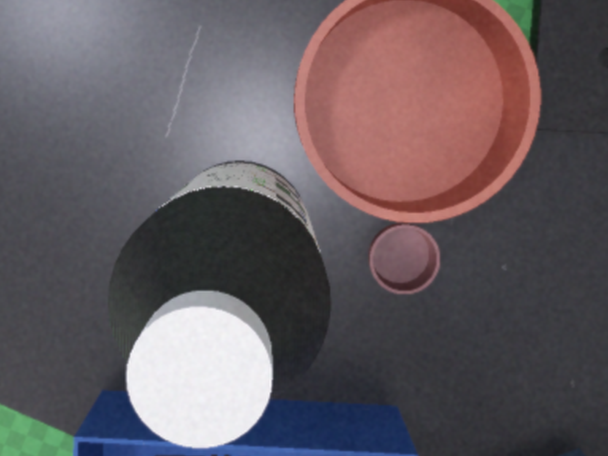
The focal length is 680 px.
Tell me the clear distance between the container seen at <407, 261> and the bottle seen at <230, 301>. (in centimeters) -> 2.8
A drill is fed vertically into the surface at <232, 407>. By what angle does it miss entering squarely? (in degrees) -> 0
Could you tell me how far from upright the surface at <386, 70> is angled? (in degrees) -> 90
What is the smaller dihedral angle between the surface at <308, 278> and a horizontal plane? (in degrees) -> 62
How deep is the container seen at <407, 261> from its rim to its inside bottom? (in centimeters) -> 1.1
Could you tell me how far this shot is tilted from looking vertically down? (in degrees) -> 10
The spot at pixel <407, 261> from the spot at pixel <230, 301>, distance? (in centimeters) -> 18.4
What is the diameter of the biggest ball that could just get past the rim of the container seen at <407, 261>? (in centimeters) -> 2.9
